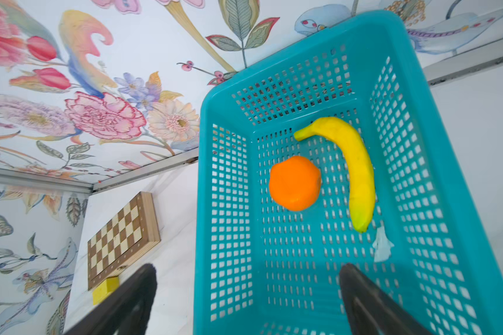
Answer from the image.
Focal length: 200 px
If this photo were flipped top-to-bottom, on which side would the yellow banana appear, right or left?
Right.
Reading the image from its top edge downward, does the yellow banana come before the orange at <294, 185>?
Yes.
